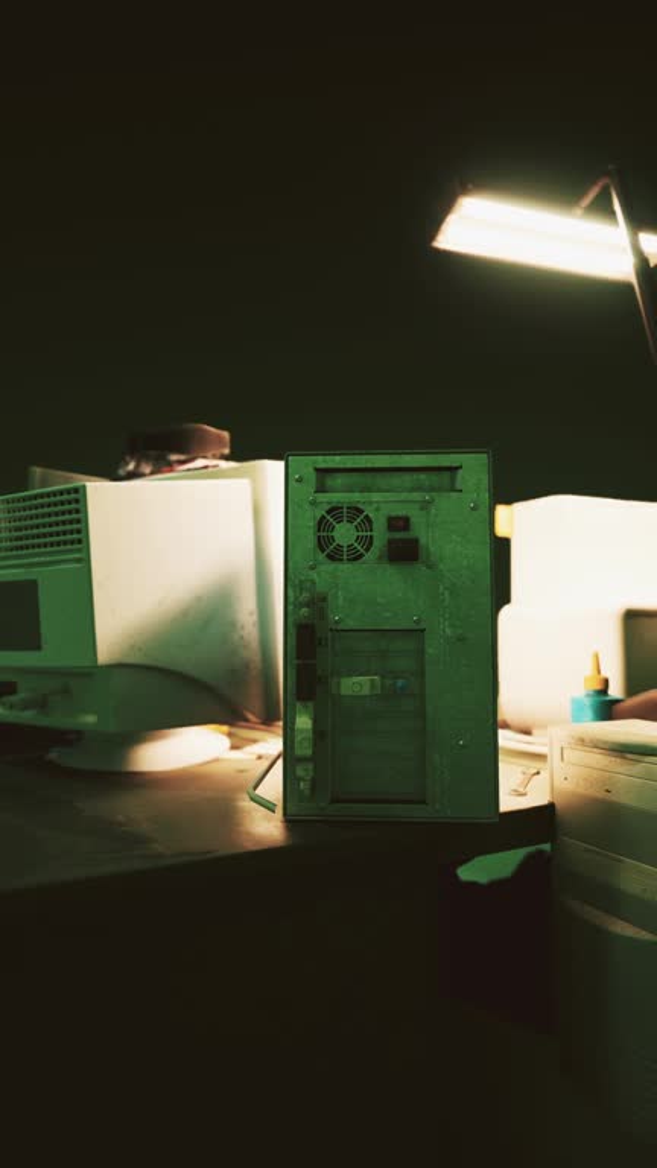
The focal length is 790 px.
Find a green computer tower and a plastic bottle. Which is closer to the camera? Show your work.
Green computer tower: at (390, 639), depth ~ 80.8 cm
Plastic bottle: at (593, 697), depth ~ 97.1 cm
Depths: 80.8 < 97.1
Answer: green computer tower
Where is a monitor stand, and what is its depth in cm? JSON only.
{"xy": [143, 750], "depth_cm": 106.8}
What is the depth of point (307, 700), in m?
0.790
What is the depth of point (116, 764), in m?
1.064
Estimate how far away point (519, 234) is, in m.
1.336
